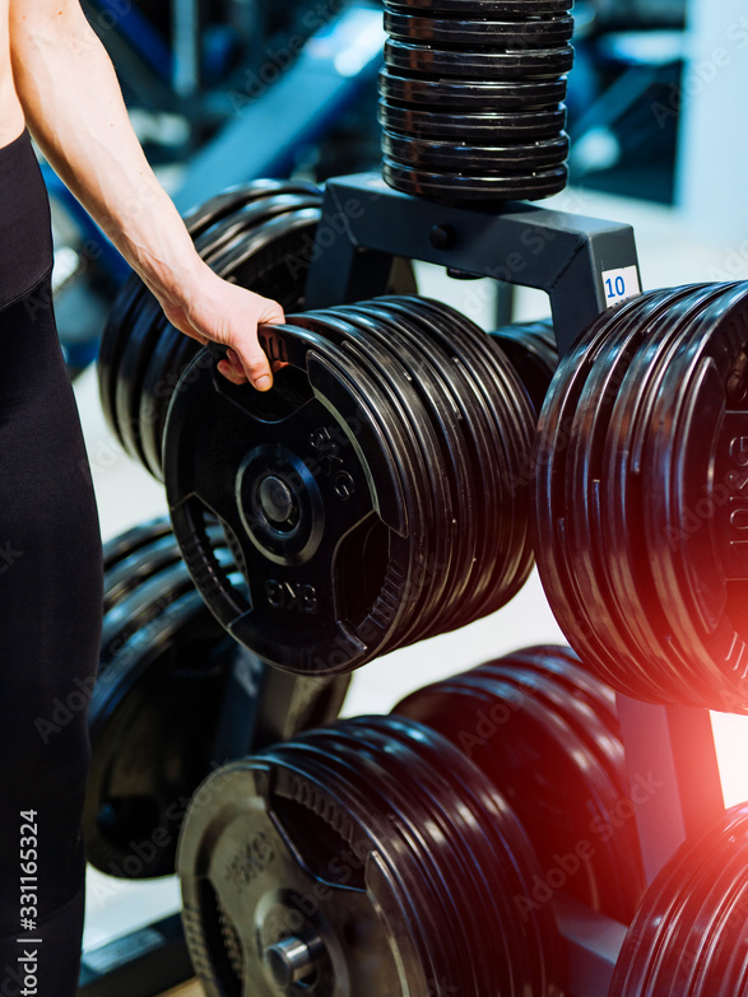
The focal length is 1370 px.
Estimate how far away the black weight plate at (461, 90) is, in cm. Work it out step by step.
Edge pixels: (379, 87), (564, 96)
True size ≈ 19.5 cm
Size in pixels = sqrt((564 - 379)^2 + (96 - 87)^2) = 185 px
Depth = focal length * true size / size in pixels = 1370 * 19.5 / 185 = 144.4 cm
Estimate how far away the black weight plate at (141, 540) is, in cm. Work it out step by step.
Edge pixels: (103, 558), (168, 520)
True size ≈ 10.6 cm
Size in pixels = sqrt((168 - 103)^2 + (558 - 520)^2) = 75 px
Depth = focal length * true size / size in pixels = 1370 * 10.6 / 75 = 193.6 cm
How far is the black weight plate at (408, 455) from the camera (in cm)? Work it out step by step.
Edge pixels: (389, 297), (433, 637)
True size ≈ 34.0 cm
Size in pixels = sqrt((433 - 389)^2 + (637 - 297)^2) = 343 px
Depth = focal length * true size / size in pixels = 1370 * 34.0 / 343 = 135.8 cm
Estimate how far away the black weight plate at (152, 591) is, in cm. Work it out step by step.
Edge pixels: (164, 519), (101, 666)
True size ≈ 21.2 cm
Size in pixels = sqrt((164 - 101)^2 + (666 - 519)^2) = 160 px
Depth = focal length * true size / size in pixels = 1370 * 21.2 / 160 = 181.5 cm
